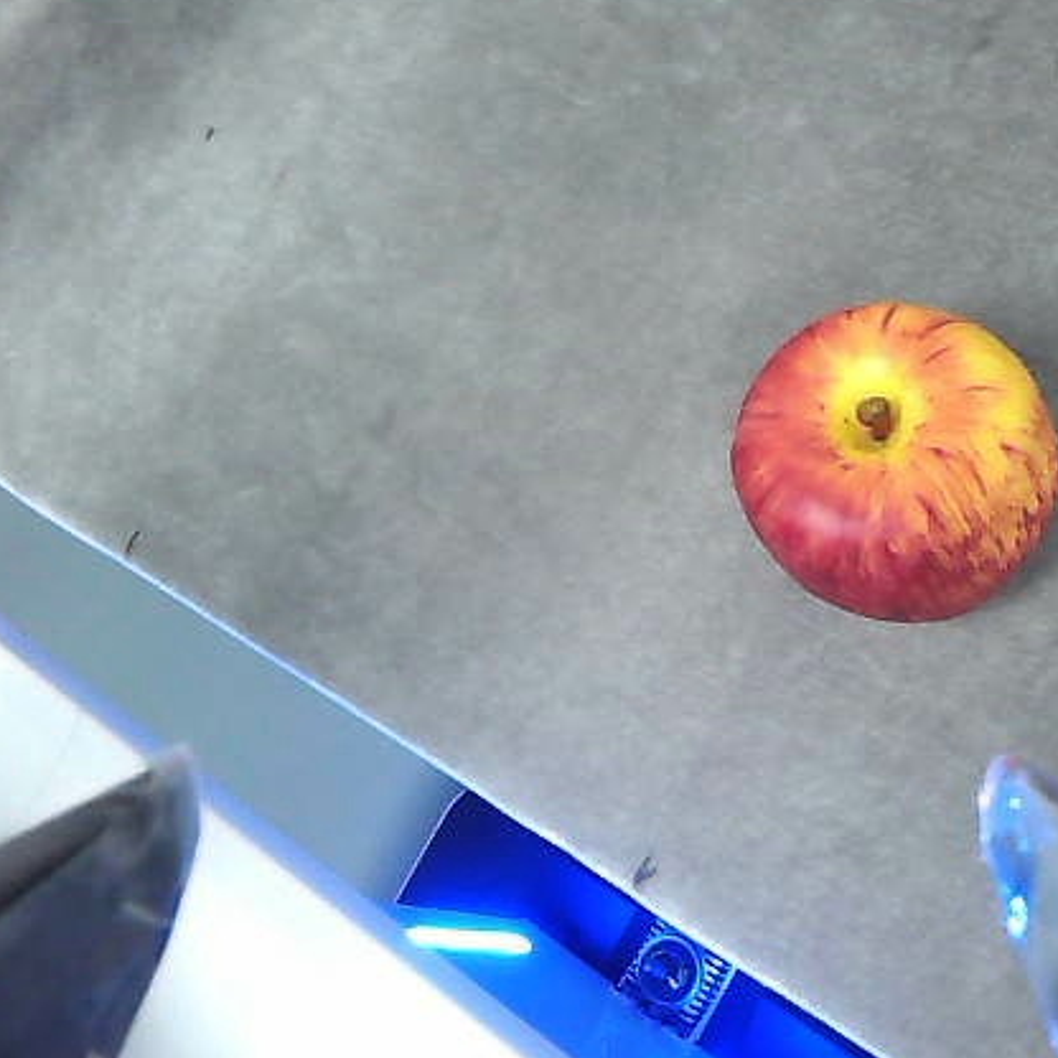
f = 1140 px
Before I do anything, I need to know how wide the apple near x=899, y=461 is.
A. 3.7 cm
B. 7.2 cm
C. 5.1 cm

B.

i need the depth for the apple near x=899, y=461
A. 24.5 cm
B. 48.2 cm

A.

